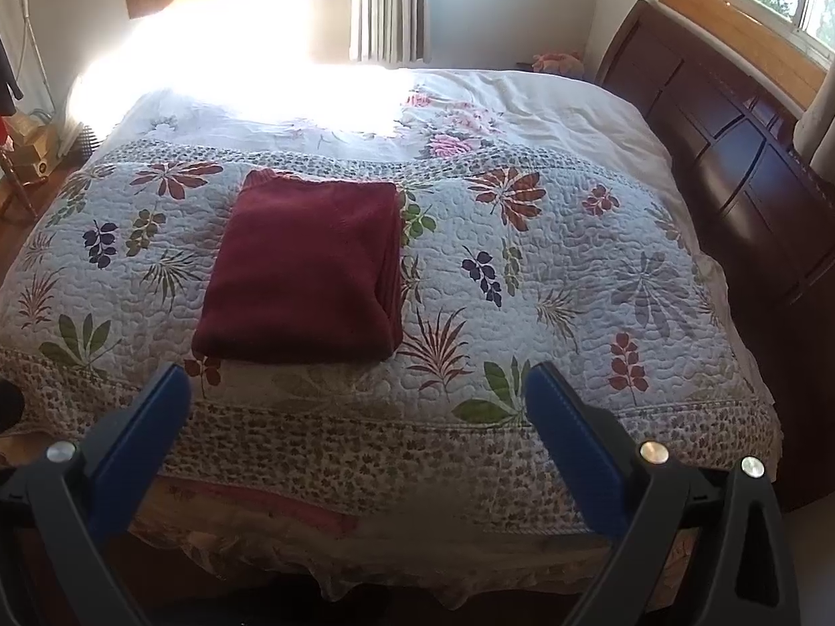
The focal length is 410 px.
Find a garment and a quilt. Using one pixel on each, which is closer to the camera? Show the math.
Garment: at (303, 271), depth ≈ 46.7 cm
Quilt: at (557, 271), depth ≈ 62.8 cm
Depths: 46.7 < 62.8
Closer: garment
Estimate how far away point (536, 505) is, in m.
0.42
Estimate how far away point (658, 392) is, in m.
0.43
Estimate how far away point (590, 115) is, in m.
1.10
